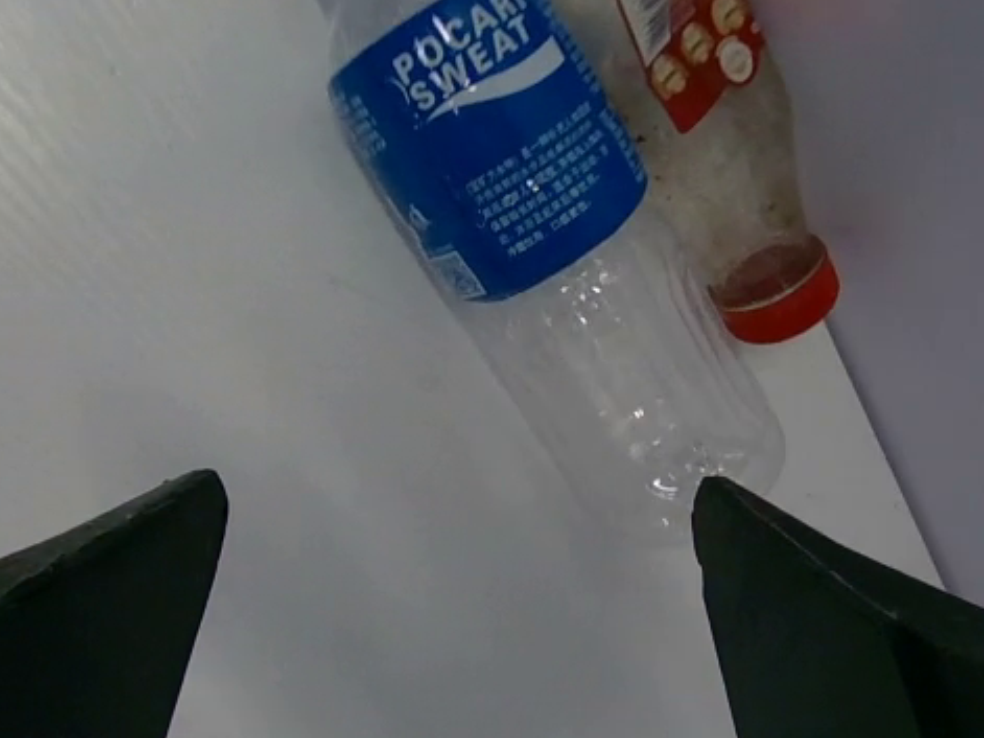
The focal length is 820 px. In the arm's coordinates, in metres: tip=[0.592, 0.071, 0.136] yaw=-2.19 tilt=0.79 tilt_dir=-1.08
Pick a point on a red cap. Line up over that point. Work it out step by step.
Red cap: at (782, 306)
Spot straight below the gripper: (324, 393)
Gap right in the image ≈ 0.135 m
Gap up in the image ≈ 0.025 m
Image right, in the arm's axes = (cos(yaw), sin(yaw)) = (cos(-2.19), sin(-2.19)) = (-0.580, -0.814)
Image up, in the arm's axes = (-sin(yaw), cos(yaw)) = (0.814, -0.580)
Move = gap right × image right + gap up × image up = 0.135 × (-0.580, -0.814) + 0.025 × (0.814, -0.580) = (-0.058, -0.124) m
Target = tip + move = (0.592, 0.071) + (-0.058, -0.124) = (0.534, -0.053) m
Length of the move = √((-0.058)² + (-0.124)²) = 0.137 m
Lined up before moving (within 0.02 m)? 0.137 ≥ 0.02, so no
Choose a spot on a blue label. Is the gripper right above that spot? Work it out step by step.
Blue label: at (508, 176)
Spot straight below the gripper: (324, 393)
Gap right in the image ≈ 0.030 m
Gap up in the image ≈ 0.059 m
Image right, in the arm's axes = (cos(yaw), sin(yaw)) = (cos(-2.19), sin(-2.19)) = (-0.580, -0.814)
Image up, in the arm's axes = (-sin(yaw), cos(yaw)) = (0.814, -0.580)
Move = gap right × image right + gap up × image up = 0.030 × (-0.580, -0.814) + 0.059 × (0.814, -0.580) = (0.031, -0.059) m
Target = tip + move = (0.592, 0.071) + (0.031, -0.059) = (0.623, 0.012) m
Length of the move = √(0.031² + (-0.059)²) = 0.067 m
Lined up (within 0.02 m)? 0.067 ≥ 0.02, so no
